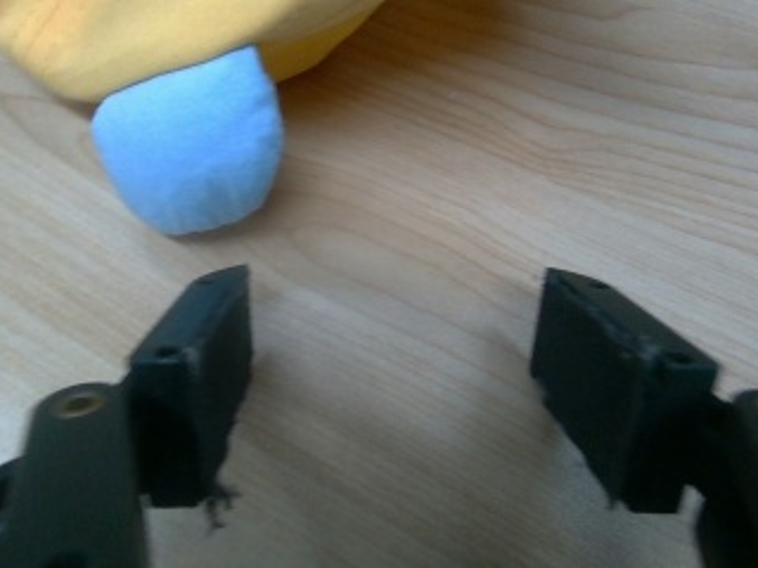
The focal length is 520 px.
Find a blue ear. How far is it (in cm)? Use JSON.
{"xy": [188, 131], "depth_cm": 10.0}
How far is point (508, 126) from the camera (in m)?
0.14
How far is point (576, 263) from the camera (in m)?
0.12
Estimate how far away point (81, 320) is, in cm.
11.4
